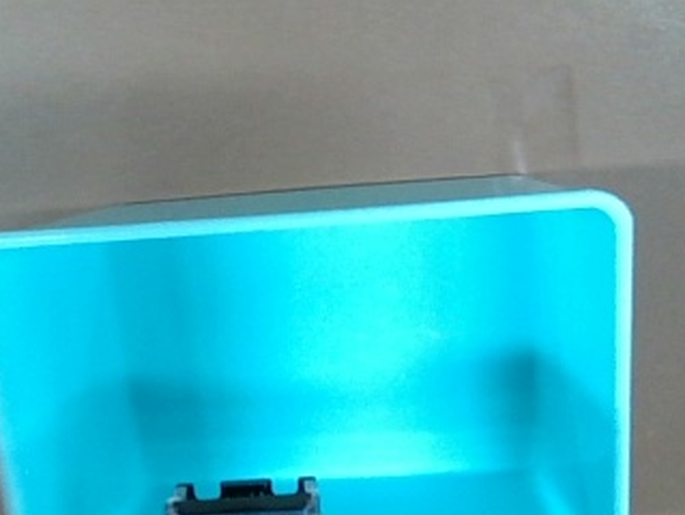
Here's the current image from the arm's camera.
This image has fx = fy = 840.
The distance from the camera to pixel (82,301) comes out to 234 mm.
Relative to the camera, pixel (18,5) sits at a depth of 236 mm.
The camera is separated from pixel (172,402) by 267 mm.
The z-distance from the camera to pixel (636,464) is 267 mm.
Relative to the camera, pixel (475,183) sits at a depth of 233 mm.
The straight-line distance between pixel (475,183) and pixel (172,402) is 119 mm.
The z-distance from the camera to pixel (1,131) is 246 mm.
